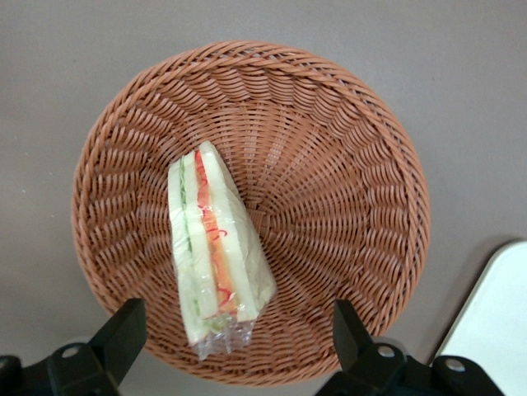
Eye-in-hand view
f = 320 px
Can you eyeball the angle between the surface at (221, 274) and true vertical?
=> roughly 45 degrees
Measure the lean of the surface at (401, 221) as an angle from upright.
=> roughly 28 degrees
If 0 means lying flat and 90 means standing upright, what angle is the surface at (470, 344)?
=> roughly 0 degrees
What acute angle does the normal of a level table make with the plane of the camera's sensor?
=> roughly 77 degrees
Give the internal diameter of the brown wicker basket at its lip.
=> roughly 27.2 centimeters
